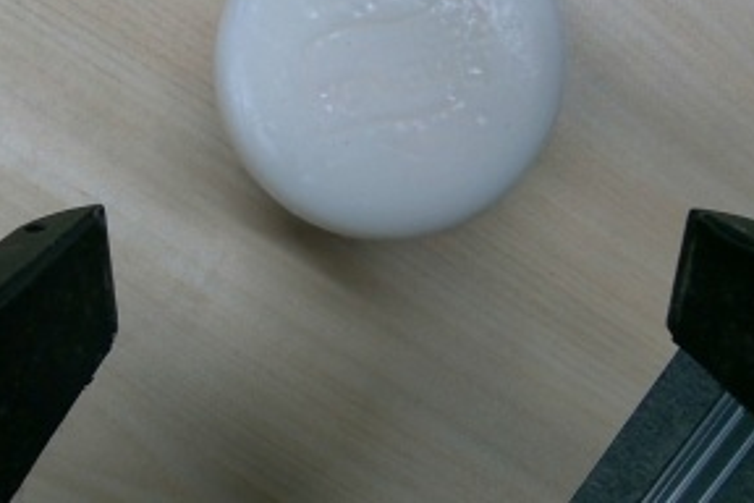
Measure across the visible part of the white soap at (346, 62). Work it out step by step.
Real size ≈ 6.2 cm
Opposite edges: (215, 62), (561, 62)
Apparent size = 561 - 215 = 346 px
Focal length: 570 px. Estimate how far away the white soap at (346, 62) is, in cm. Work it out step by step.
Distance from the camera = focal length · real size / apparent size = 570 · 6.2 / 346 = 10.2 cm
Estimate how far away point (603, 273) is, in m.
0.147
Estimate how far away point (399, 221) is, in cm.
10.6
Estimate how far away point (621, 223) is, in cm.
14.6
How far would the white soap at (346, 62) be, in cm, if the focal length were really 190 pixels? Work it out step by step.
Distance from the camera = focal length · real size / apparent size = 190 · 6.2 / 346 = 3.4 cm
